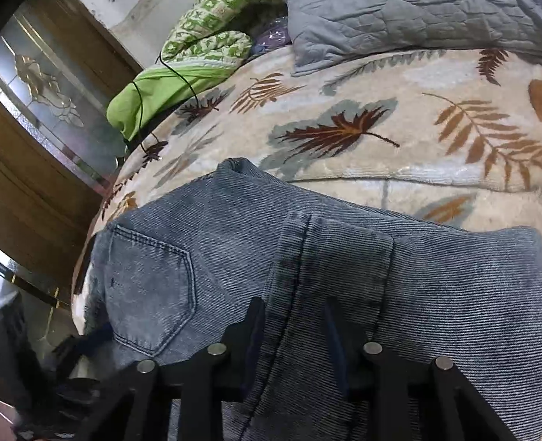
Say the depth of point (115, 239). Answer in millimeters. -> 212 mm
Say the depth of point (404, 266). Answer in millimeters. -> 107 mm
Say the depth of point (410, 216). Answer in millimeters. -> 142 mm
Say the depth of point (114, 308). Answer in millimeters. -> 190 mm
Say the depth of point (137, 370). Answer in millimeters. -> 60 mm
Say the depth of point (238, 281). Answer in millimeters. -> 158 mm
